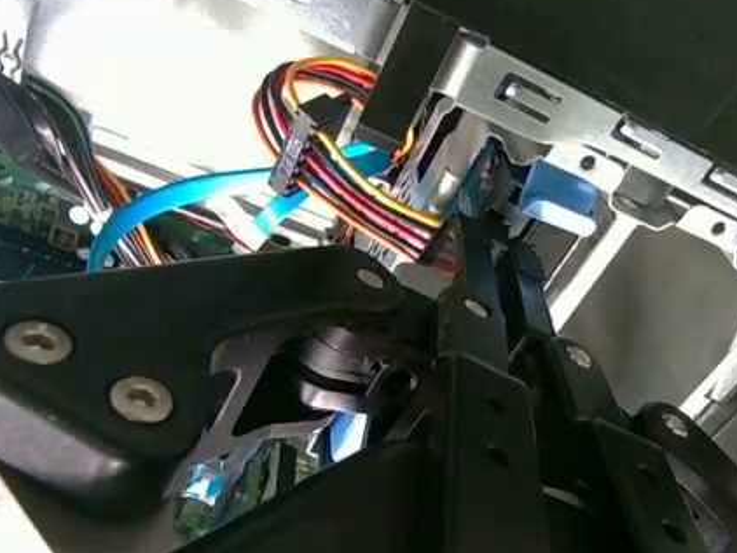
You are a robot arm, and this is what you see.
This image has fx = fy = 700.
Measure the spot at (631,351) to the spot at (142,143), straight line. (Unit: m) 0.219 meters
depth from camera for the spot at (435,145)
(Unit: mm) 192 millimeters
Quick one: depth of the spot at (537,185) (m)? 0.144 meters
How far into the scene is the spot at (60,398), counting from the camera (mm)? 69 millimeters
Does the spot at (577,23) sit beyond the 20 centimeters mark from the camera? nope
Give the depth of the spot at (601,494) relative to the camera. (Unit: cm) 8.8 centimeters
